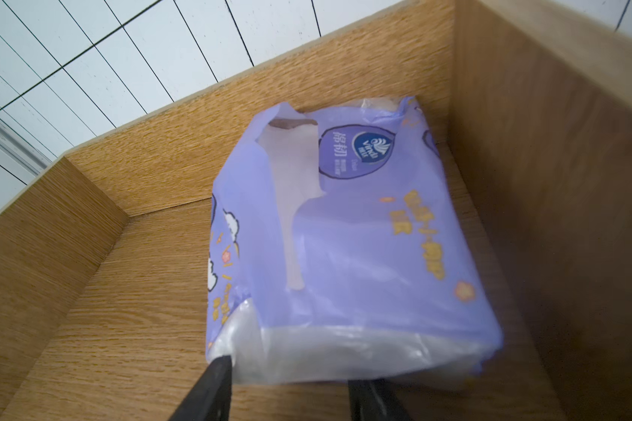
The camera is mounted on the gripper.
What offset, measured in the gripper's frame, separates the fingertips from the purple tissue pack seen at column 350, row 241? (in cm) Should be 1.8 centimetres right, 4.7 centimetres up and 0.9 centimetres forward.
